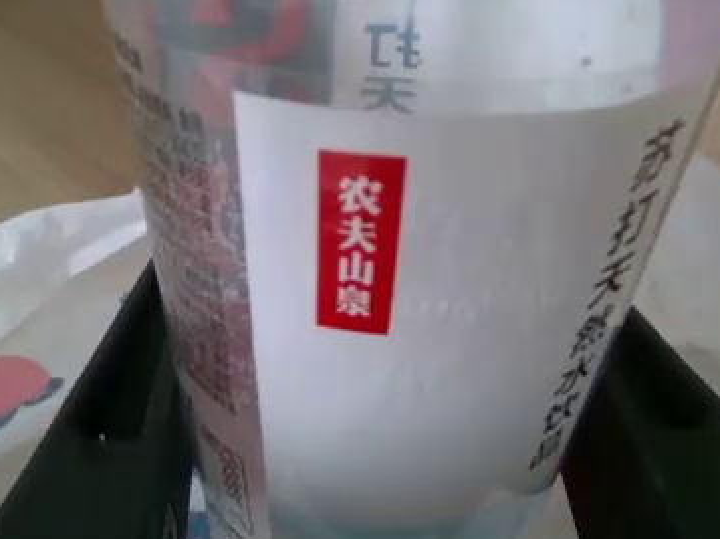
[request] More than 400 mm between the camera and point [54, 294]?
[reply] No.
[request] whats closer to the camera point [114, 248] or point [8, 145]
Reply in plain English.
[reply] Going with point [114, 248].
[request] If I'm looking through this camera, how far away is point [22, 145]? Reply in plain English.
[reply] About 321 mm from the camera.
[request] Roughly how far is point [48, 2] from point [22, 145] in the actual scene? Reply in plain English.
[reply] 159 mm or so.
